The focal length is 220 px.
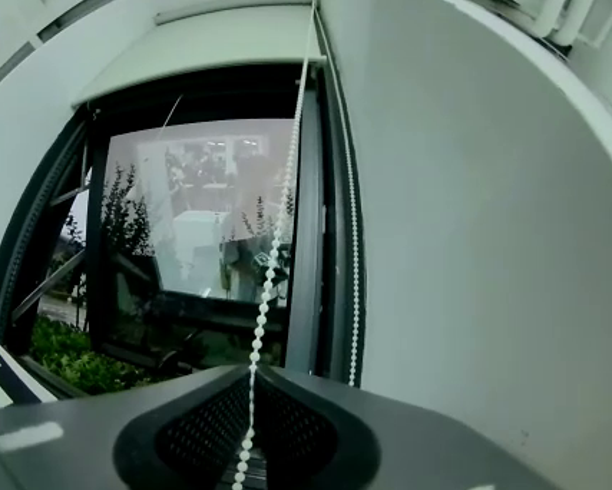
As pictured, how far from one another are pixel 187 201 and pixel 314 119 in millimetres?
378

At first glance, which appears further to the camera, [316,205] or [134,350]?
[134,350]

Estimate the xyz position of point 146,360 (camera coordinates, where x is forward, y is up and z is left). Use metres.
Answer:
(0.483, -0.347, 0.466)

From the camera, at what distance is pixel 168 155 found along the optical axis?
20.14 inches

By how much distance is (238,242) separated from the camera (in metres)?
0.54

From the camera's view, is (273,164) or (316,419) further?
(273,164)

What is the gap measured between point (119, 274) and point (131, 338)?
212 millimetres

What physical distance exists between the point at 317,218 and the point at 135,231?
0.54 meters

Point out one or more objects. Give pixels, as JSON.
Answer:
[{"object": "chain", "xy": [278, 211]}, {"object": "blind", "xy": [207, 53]}, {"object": "window", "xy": [187, 248]}]

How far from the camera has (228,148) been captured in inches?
20.85

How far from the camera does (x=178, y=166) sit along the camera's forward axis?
516 millimetres

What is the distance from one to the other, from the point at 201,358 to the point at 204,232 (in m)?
0.38

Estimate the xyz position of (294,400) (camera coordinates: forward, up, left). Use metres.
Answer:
(0.069, -0.057, 0.002)

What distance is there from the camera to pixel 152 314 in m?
0.51

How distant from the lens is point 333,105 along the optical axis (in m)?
0.37

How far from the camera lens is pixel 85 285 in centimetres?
44.7

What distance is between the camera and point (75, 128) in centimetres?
37.0

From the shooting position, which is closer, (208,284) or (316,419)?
(316,419)
